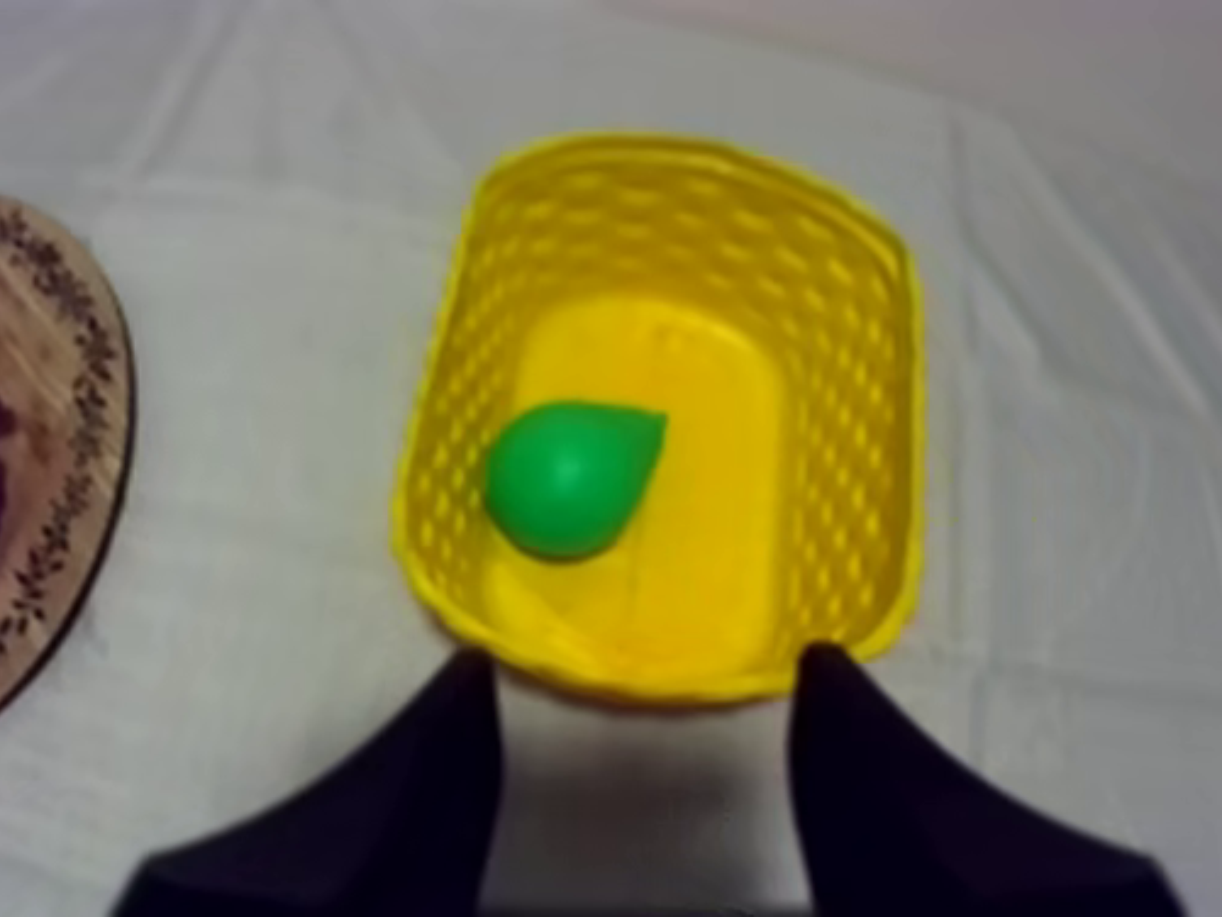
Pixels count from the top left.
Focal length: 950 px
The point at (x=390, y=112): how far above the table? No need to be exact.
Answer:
It's 0 inches up.
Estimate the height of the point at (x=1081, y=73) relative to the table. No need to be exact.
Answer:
Its height is 2 inches.
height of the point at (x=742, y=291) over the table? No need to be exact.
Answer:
It's 1 inch up.
